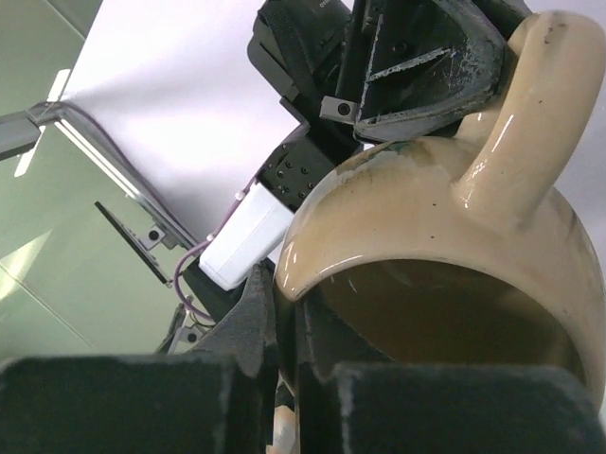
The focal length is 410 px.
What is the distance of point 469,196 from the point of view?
0.331 ft

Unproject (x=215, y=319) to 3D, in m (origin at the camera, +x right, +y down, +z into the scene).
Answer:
(-0.106, 0.111, 0.489)

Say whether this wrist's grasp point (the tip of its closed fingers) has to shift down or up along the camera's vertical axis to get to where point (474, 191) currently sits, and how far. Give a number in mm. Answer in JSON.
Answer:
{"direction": "up", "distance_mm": 26}

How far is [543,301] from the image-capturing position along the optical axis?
95 millimetres

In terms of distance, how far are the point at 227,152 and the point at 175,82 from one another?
161mm

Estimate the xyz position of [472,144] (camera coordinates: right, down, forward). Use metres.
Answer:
(0.050, -0.025, 0.122)

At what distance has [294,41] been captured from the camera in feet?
0.853

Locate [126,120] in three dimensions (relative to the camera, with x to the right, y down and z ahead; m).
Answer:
(-0.372, -0.224, 0.846)

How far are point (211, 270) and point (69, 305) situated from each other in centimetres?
134.2

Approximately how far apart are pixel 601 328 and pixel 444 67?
9.5 cm

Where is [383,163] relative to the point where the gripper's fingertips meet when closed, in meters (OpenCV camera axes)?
(0.029, -0.036, -0.028)

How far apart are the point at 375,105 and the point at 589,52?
0.093m

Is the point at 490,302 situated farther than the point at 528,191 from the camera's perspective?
Yes

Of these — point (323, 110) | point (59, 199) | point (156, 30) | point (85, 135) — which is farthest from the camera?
point (59, 199)

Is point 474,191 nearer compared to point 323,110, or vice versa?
point 474,191

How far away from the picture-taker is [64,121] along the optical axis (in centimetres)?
86.0

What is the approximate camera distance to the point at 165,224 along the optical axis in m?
0.914

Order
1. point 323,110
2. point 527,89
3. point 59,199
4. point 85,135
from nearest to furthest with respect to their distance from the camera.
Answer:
point 527,89
point 323,110
point 85,135
point 59,199

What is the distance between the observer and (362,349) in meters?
0.081

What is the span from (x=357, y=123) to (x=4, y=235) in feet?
5.587

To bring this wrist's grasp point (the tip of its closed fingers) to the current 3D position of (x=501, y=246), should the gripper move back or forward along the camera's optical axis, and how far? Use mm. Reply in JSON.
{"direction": "back", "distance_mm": 53}

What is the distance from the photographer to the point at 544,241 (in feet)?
0.334

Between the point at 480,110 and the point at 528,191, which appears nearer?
the point at 528,191

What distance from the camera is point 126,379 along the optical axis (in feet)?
0.106

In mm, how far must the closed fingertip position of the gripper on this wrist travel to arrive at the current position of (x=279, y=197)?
194

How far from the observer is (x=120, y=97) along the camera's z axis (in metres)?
0.821

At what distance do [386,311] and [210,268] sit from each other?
339mm
